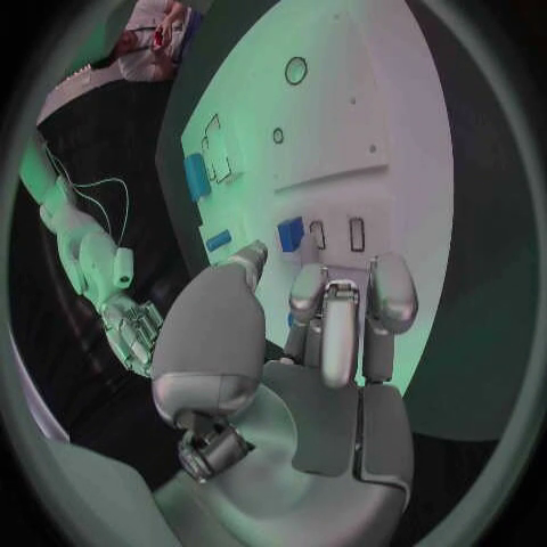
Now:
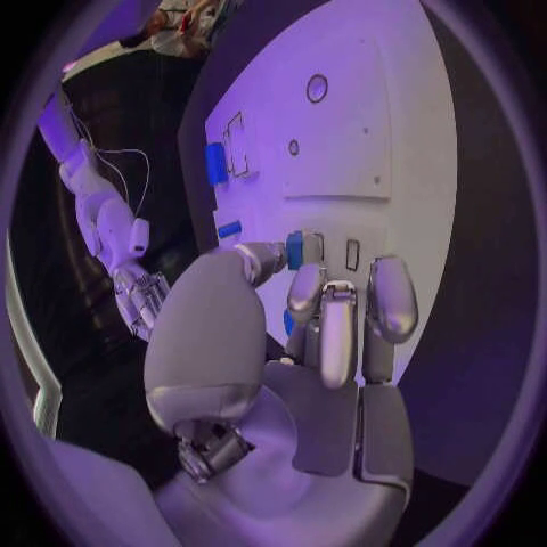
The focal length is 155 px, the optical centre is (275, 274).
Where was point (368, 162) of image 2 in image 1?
[361, 132]
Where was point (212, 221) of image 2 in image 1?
[199, 238]
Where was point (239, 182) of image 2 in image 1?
[223, 188]
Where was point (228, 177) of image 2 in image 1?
[211, 186]
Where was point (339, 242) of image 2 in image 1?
[340, 225]
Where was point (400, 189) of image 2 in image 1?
[397, 154]
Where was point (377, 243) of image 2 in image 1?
[382, 215]
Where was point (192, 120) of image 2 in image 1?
[167, 138]
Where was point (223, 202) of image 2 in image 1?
[209, 214]
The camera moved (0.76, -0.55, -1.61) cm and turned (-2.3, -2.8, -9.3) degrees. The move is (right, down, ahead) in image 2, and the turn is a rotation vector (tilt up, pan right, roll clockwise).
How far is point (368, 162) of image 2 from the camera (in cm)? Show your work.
Same point in image 1: (361, 132)
Lens distortion: too large to triangulate
Depth by eye ≈ 9.2 cm
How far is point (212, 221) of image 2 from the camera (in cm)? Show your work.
Same point in image 1: (199, 238)
Lens distortion: too large to triangulate
Depth by eye ≈ 38.8 cm
